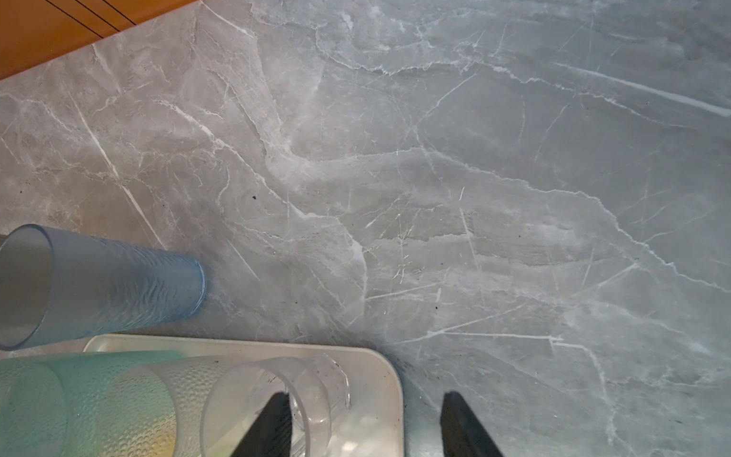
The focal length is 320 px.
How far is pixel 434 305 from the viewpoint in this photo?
27.1cm

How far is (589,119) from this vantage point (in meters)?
0.25

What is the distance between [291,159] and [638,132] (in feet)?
1.00

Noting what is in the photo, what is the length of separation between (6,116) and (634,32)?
0.87 metres

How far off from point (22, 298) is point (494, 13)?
0.46m

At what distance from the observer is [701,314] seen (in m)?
0.21

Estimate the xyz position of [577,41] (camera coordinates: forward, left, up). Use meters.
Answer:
(0.265, -0.179, 0.147)

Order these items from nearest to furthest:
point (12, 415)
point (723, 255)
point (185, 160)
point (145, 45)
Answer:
point (723, 255)
point (12, 415)
point (185, 160)
point (145, 45)

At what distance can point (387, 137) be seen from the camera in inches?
12.18

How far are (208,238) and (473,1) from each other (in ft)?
1.17

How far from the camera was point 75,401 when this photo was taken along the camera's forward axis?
0.767 ft

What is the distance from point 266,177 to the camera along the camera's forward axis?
35.0 cm

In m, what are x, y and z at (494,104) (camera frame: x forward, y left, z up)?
(0.280, -0.114, 0.102)

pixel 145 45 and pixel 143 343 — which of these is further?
pixel 145 45

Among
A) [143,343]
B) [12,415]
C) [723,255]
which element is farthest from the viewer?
[143,343]

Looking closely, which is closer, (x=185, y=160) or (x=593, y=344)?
(x=593, y=344)

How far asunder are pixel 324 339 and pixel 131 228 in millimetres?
293

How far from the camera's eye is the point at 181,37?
43.2cm

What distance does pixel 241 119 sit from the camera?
0.38 metres

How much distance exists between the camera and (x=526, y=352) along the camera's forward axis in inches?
9.57

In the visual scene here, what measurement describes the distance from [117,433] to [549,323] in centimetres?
32.1

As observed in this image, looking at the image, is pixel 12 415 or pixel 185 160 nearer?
pixel 12 415

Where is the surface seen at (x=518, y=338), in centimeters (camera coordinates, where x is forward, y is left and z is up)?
(24.6, -11.8, -7.9)
